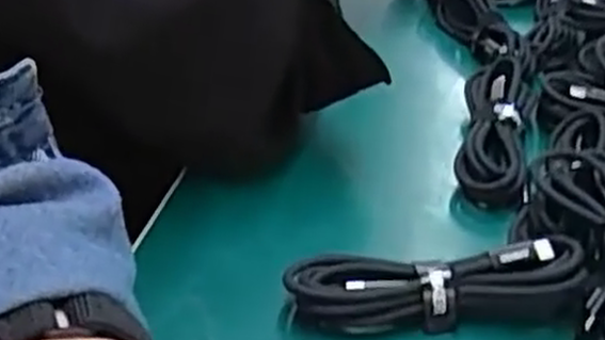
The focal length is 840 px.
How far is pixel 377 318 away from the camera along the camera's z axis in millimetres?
338

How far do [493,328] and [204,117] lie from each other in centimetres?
15.3

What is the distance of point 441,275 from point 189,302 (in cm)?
10.4

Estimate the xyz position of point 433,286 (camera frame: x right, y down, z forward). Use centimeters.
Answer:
(5.1, 4.5, 33.6)

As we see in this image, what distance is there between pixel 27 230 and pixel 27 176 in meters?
0.03

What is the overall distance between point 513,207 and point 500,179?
0.01 metres

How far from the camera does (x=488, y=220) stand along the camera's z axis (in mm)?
407

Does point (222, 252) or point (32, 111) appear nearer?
point (32, 111)

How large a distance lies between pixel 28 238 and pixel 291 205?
0.599 feet

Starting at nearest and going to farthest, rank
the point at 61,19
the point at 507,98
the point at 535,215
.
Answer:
the point at 61,19 < the point at 535,215 < the point at 507,98

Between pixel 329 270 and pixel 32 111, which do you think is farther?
pixel 329 270

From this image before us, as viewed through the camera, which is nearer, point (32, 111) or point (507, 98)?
point (32, 111)

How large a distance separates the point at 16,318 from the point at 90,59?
151mm

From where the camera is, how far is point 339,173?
0.43 metres

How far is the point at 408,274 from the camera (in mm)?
342

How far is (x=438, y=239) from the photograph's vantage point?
0.40 metres

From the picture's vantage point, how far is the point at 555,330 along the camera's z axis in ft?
1.10

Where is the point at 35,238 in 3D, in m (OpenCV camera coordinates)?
(-0.081, 0.021, 0.251)

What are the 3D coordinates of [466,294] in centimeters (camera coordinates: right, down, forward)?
(6.4, 4.9, 34.0)

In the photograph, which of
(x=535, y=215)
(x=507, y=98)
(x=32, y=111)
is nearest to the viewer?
(x=32, y=111)

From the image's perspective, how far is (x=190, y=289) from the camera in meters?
0.36

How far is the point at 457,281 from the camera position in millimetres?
340

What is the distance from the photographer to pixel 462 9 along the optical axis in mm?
573
